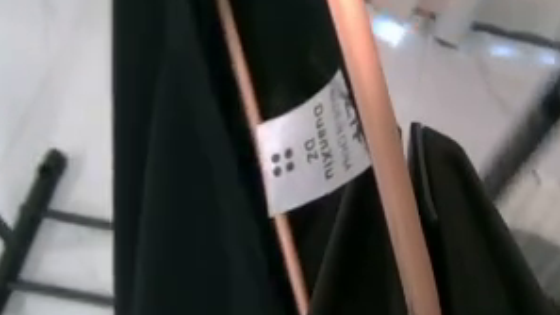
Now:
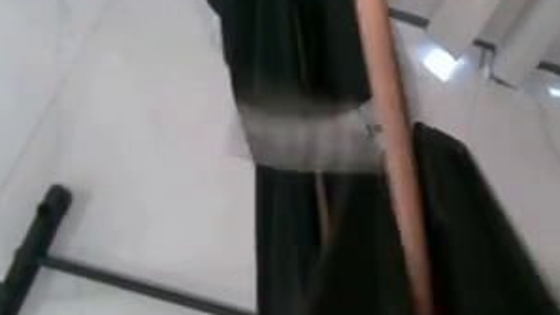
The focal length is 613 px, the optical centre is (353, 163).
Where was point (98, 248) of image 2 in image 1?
[96, 201]
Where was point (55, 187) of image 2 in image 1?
[52, 151]
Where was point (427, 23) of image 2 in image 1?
out of view
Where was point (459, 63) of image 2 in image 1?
[405, 30]
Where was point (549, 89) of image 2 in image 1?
[488, 48]
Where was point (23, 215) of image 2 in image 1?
[23, 178]
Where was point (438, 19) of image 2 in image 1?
out of view
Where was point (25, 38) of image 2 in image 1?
[16, 33]
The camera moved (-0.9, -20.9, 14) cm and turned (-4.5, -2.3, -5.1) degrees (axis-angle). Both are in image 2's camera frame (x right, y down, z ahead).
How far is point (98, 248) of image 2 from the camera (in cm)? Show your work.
Same point in image 1: (96, 201)
Lens distortion: small
Corrected for the turn = (96, 201) rotated by (4.5, 2.3, 5.1) degrees = (124, 131)
Shift in y = 131 - 248 = -117 px
Pixels from centre = 131 - 163 = -32 px
Depth = (focal length * move down - pixels from centre * move ahead) / shift = (613 * (-20.9) - (-32) * 14) / (-117) = (-12811.7 - (-448)) / (-117) = -12363.7 / (-117) = 105.7 cm
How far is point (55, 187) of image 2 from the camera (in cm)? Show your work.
Same point in image 1: (52, 151)
Lens distortion: small
Corrected for the turn = (52, 151) rotated by (4.5, 2.3, 5.1) degrees = (85, 78)
Shift in y = 78 - 187 = -109 px
Pixels from centre = 78 - 163 = -85 px
Depth = (focal length * move down - pixels from centre * move ahead) / shift = (613 * (-20.9) - (-85) * 14) / (-109) = (-12811.7 - (-1190)) / (-109) = -11621.7 / (-109) = 106.6 cm
